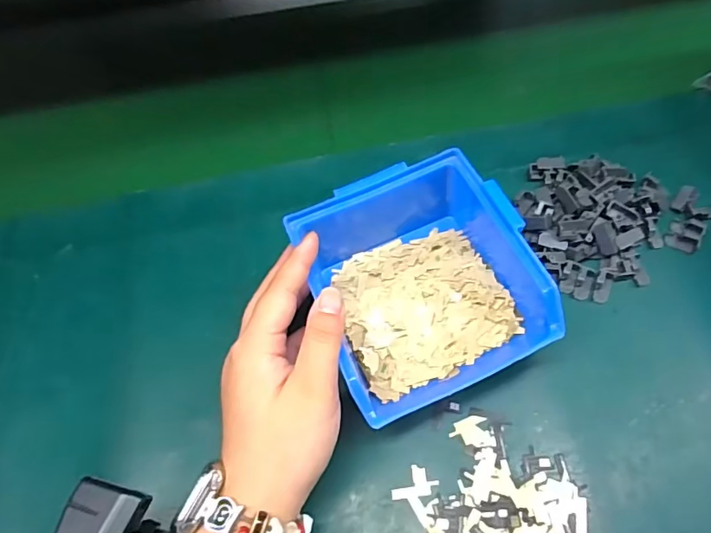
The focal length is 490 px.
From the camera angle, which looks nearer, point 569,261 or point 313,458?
point 313,458

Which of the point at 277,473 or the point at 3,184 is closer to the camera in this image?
the point at 277,473

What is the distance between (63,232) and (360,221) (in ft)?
0.749

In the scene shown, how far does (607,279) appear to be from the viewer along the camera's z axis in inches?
12.42

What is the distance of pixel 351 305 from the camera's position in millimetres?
325

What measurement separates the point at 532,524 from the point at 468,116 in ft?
1.058

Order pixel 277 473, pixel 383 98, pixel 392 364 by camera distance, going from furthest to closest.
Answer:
pixel 383 98 > pixel 392 364 > pixel 277 473

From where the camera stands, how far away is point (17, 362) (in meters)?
0.362

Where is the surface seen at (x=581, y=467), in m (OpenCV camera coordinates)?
(0.129, 0.115, 0.264)

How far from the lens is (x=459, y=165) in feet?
1.011

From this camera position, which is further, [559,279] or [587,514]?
[559,279]

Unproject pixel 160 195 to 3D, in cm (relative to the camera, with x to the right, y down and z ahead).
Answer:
(-15.0, -5.5, 41.1)

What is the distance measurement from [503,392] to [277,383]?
0.462 ft

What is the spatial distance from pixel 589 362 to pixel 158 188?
347mm

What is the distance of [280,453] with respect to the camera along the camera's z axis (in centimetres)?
23.3

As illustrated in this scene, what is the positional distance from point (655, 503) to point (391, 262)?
0.214 meters

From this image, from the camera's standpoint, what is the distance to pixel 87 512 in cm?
22.3

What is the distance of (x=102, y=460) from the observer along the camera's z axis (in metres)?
0.319

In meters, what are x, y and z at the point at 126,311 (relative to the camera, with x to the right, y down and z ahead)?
(-0.161, 0.033, 0.374)

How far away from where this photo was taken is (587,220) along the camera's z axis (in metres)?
0.332

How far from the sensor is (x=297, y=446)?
0.235m

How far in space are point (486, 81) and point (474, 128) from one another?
0.222 feet

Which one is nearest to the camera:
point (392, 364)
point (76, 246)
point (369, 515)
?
point (369, 515)
